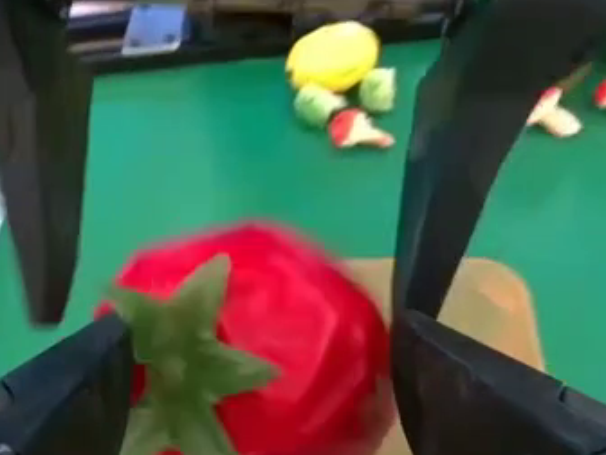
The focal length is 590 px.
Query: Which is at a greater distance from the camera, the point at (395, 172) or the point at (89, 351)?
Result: the point at (395, 172)
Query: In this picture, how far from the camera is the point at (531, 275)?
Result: around 35.4 centimeters
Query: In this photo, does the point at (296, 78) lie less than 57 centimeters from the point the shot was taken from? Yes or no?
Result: yes
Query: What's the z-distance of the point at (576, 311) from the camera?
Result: around 33.8 centimeters
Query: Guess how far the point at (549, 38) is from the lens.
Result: around 11.5 centimeters
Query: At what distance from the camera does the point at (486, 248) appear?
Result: around 36.6 centimeters
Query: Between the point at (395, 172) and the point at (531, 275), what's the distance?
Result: around 10.6 centimeters
